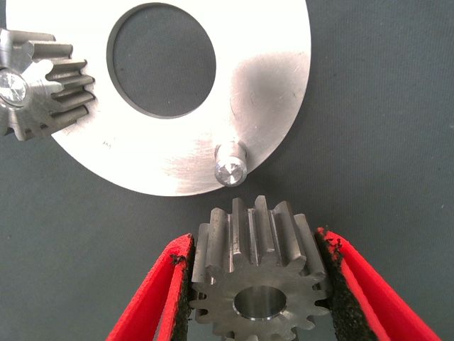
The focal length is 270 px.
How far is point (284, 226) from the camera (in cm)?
8.2
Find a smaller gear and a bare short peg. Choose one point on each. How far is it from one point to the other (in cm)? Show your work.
Smaller gear: pixel (259, 285), depth ≈ 7.6 cm
Bare short peg: pixel (230, 167), depth ≈ 11.9 cm
Difference in the image plane ≈ 3.4 cm
Depth difference = 11.9 − 7.6 = 4.3 cm
Total distance = √(difference in the image plane² + depth difference²) = √(3.4² + 4.3²) = 5.5 cm
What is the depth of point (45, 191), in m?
0.159
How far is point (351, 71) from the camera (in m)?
0.133
